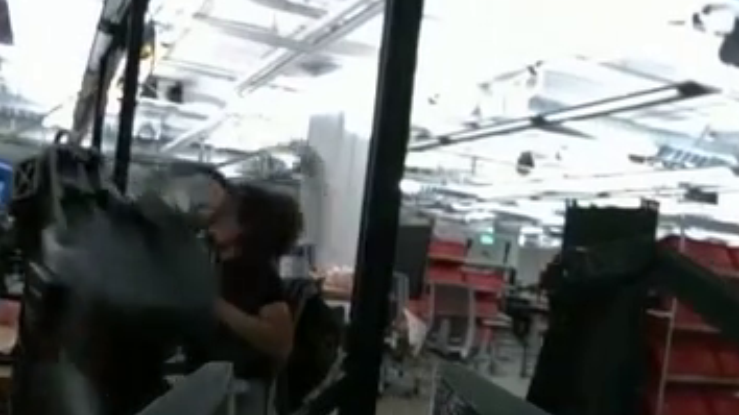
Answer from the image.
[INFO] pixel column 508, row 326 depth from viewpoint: 586 cm
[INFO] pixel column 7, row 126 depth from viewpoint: 489 cm
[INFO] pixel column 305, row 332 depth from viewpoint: 222 cm
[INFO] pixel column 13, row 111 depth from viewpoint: 489 cm
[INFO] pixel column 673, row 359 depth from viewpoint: 402 cm
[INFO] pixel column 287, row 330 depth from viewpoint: 216 cm
